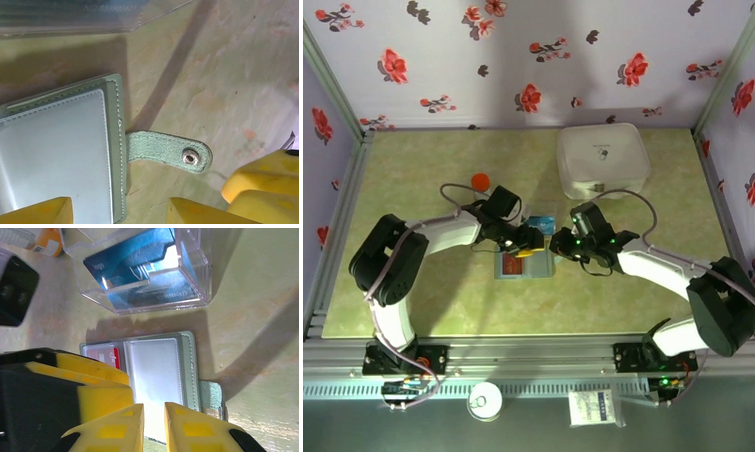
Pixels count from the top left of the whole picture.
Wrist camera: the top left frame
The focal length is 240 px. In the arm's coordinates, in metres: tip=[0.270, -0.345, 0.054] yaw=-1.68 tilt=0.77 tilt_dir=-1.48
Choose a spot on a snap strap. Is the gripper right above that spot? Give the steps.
Snap strap: pixel (169, 151)
Spot straight below the gripper: (73, 161)
Offset right in the picture ≈ 0.053 m
Offset up in the picture ≈ -0.006 m (measured in the arm's xy plane; from this camera angle, the point appears above the landing spot)
Picture right, in the arm's axes = (cos(yaw), sin(yaw)) = (cos(-1.68), sin(-1.68)) = (-0.109, -0.994)
Picture up, in the arm's axes = (-sin(yaw), cos(yaw)) = (0.994, -0.109)
Move = offset right × picture right + offset up × picture up = 0.053 × (-0.109, -0.994) + (-0.006) × (0.994, -0.109) = (-0.012, -0.052) m
New position = tip + move = (0.270, -0.345) + (-0.012, -0.052) = (0.258, -0.397) m
Length of the move = √((-0.012)² + (-0.052)²) = 0.053 m
Lined up (within 0.02 m)? 0.053 ≥ 0.02, so no
